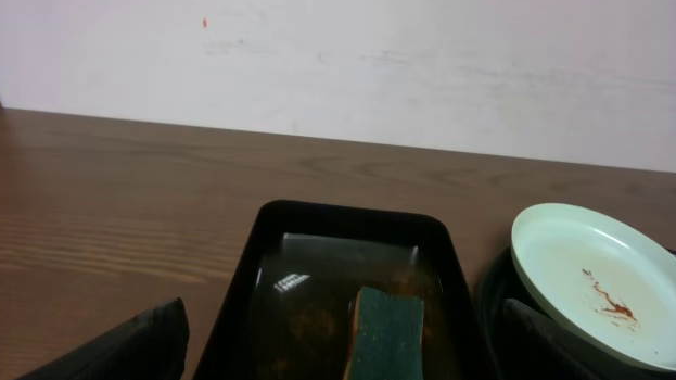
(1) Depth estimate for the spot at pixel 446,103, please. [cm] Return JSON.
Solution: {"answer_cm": 58.5}
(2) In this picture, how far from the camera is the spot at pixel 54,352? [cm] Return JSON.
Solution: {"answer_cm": 24.3}
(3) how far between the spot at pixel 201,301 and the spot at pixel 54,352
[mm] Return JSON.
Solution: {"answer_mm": 98}
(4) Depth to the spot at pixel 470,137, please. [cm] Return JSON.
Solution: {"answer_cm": 61.6}
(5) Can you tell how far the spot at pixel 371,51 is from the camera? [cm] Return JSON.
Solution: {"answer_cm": 54.3}
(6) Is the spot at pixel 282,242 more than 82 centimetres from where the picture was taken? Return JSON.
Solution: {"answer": false}
